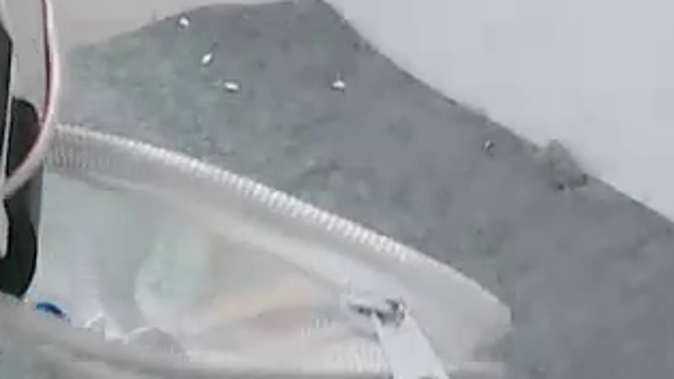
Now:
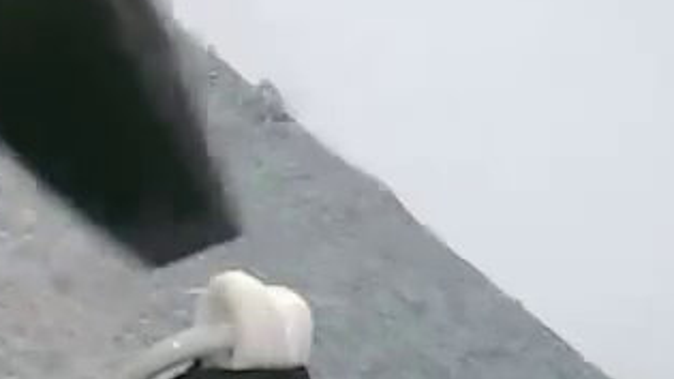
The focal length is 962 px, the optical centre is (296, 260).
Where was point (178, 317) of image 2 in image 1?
out of view
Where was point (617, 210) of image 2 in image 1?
out of view
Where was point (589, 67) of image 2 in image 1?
out of view
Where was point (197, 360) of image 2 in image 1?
moved
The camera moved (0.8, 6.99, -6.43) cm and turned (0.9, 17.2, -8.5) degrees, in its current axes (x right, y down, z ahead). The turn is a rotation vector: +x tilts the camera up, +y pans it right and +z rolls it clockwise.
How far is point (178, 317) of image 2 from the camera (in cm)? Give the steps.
Same point in image 1: out of view, so can't triangulate
Estimated depth ≈ 40.5 cm
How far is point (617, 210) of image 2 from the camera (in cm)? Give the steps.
Same point in image 1: out of view, so can't triangulate
Estimated depth ≈ 48.4 cm
